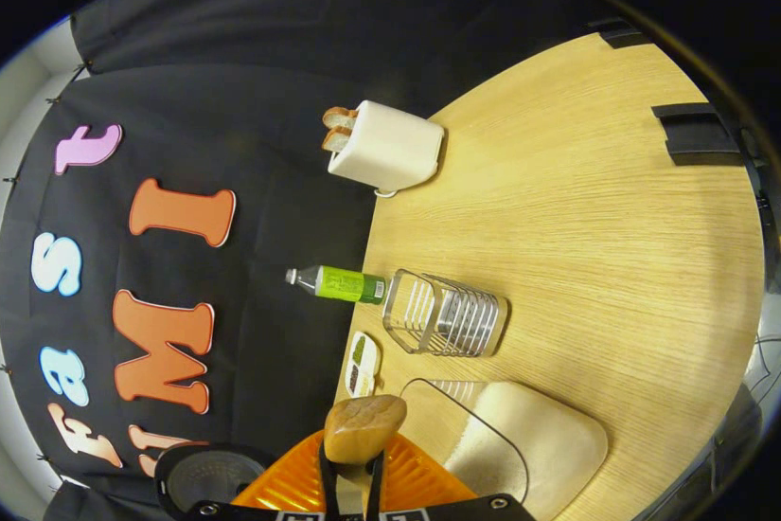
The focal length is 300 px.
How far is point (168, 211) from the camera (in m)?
0.660
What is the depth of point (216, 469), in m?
0.416
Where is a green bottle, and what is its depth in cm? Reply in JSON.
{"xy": [334, 283], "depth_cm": 52.5}
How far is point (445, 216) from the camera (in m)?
0.447
